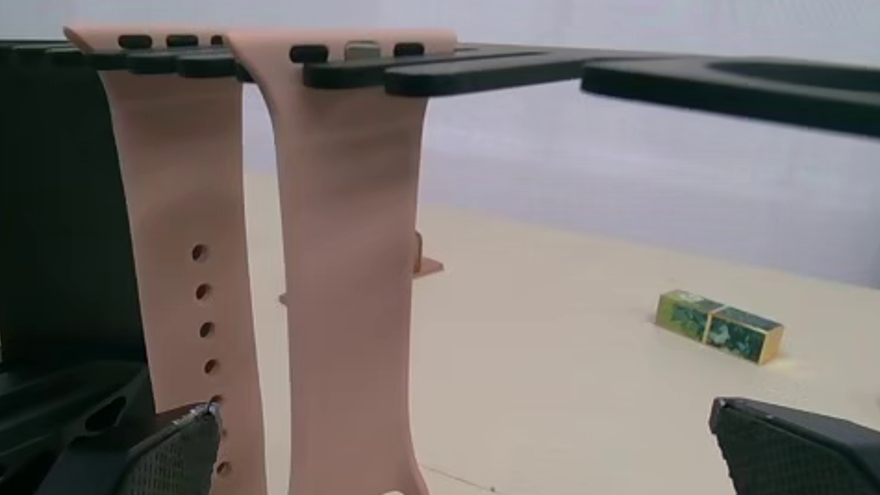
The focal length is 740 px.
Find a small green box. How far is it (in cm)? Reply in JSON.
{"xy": [703, 319], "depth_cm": 44.3}
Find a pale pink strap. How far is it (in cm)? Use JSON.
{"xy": [176, 125], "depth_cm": 10.8}
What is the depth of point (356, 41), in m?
0.095
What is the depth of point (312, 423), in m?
0.113
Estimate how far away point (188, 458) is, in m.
0.089
